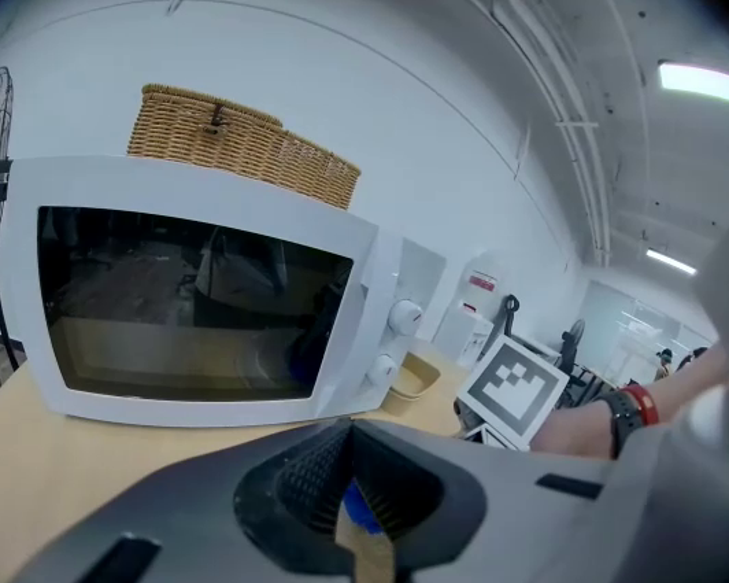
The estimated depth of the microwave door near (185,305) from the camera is 12.8 cm.
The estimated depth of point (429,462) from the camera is 5.7 cm.
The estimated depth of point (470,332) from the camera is 146.0 cm.
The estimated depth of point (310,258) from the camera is 16.8 cm.
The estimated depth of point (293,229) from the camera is 15.2 cm.
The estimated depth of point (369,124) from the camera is 98.5 cm.
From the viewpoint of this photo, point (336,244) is 17.3 cm away.
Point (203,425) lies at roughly 15.6 cm from the camera.
